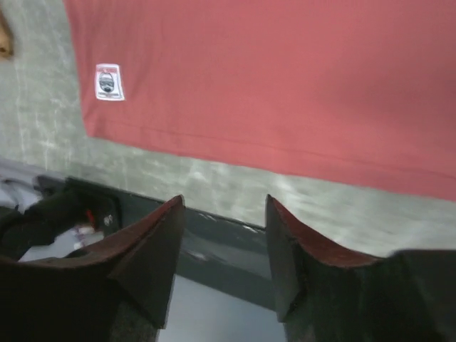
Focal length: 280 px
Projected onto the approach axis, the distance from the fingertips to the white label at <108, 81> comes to 0.221 m.
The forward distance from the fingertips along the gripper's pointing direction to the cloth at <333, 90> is 0.119 m.
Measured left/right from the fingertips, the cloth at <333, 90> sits 0.087 m right.
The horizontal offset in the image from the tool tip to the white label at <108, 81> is 0.151 m left.
